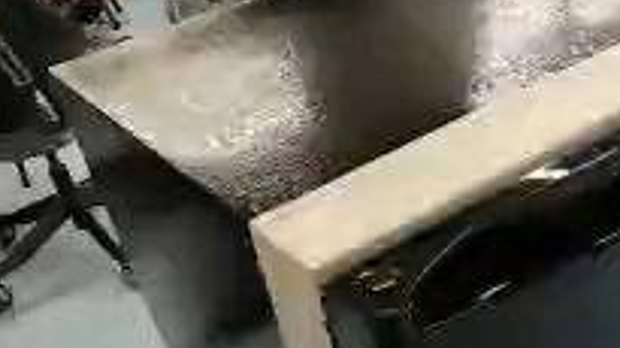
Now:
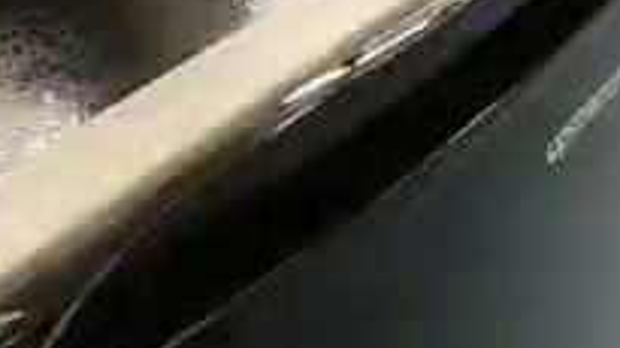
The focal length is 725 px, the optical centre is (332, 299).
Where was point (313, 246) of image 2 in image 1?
[572, 264]
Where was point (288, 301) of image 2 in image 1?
[546, 299]
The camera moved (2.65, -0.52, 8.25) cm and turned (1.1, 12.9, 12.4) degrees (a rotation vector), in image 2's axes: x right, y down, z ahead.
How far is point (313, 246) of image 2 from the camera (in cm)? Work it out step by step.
Match in image 1: (572, 264)
Lens distortion: small
With the camera's turn undone = (572, 264) rotated by (-1.1, -12.9, -12.4) degrees = (391, 248)
Disparity in x = 391 - 313 = 78 px
Pixels from centre = 391 - 332 = 59 px
Depth = (focal length · move right - pixels from centre · move ahead) / disparity = (725 · 2.65 - 59 · 8.25) / 78 = (1921.25 - 486.75) / 78 = 1434.5 / 78 = 18.4 cm
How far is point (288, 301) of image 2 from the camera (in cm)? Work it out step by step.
Match in image 1: (546, 299)
Lens distortion: small
With the camera's turn undone = (546, 299) rotated by (-1.1, -12.9, -12.4) degrees = (375, 286)
Disparity in x = 375 - 288 = 87 px
Pixels from centre = 375 - 332 = 43 px
Depth = (focal length · move right - pixels from centre · move ahead) / disparity = (725 · 2.65 - 43 · 8.25) / 87 = (1921.25 - 354.75) / 87 = 1566.5 / 87 = 18.0 cm
